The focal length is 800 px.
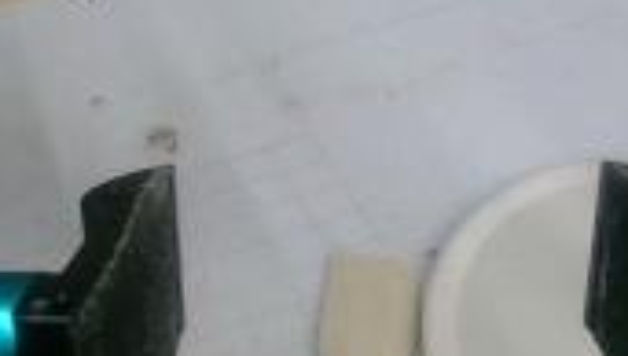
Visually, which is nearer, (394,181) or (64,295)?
(64,295)

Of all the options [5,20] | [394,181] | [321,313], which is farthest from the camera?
[5,20]

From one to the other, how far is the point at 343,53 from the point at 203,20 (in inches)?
3.72

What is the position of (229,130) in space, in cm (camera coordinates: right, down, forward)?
(-4.5, -2.5, 42.5)

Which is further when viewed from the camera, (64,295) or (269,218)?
(269,218)

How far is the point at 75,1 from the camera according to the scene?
0.520m

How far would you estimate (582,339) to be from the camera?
1.025 feet

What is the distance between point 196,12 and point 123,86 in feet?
0.263

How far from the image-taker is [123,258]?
0.262ft

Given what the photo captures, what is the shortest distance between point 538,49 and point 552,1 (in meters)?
0.053

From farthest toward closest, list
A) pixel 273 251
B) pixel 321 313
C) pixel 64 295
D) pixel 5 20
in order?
pixel 5 20 > pixel 273 251 > pixel 321 313 > pixel 64 295

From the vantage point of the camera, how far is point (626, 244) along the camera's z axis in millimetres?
101

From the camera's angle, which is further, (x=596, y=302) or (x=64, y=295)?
(x=596, y=302)

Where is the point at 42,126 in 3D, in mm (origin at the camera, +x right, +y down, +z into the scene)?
(-148, -28, 433)

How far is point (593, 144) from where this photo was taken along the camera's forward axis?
0.407 metres

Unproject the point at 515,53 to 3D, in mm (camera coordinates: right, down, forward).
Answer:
(116, -72, 462)

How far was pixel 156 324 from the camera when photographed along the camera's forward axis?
9.0 centimetres

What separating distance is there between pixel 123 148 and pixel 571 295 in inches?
9.17

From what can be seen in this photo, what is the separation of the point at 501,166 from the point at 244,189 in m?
0.128

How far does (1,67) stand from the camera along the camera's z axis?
0.472 meters

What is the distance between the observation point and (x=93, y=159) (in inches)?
16.21

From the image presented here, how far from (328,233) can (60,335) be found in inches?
12.03

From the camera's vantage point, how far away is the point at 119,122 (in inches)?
16.99
